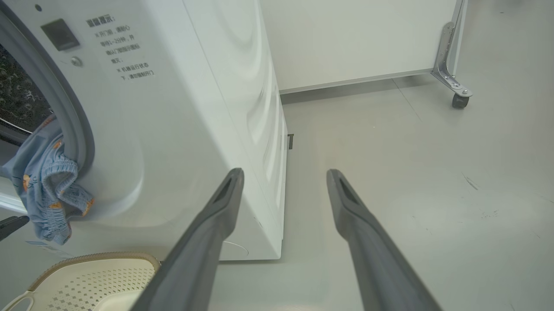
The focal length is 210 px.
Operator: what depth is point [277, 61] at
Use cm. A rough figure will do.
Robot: 72
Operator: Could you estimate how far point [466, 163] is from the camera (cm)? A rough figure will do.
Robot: 52
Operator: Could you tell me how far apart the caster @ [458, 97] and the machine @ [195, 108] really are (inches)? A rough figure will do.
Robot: 32
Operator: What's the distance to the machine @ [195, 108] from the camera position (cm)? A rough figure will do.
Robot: 18
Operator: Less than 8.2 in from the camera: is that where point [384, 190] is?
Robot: No
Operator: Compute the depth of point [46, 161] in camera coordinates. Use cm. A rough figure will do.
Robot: 25
